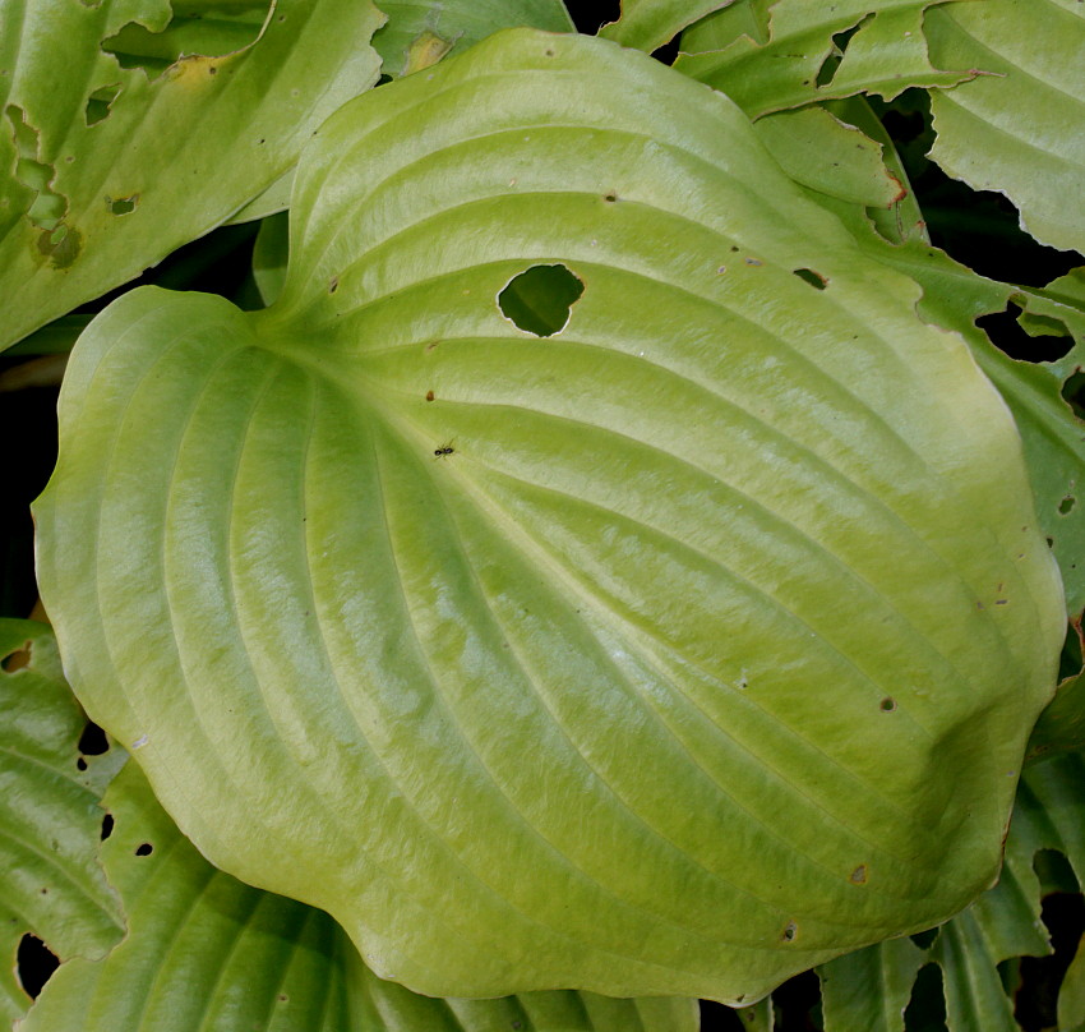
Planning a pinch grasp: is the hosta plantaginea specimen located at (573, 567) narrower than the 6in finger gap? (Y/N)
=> N
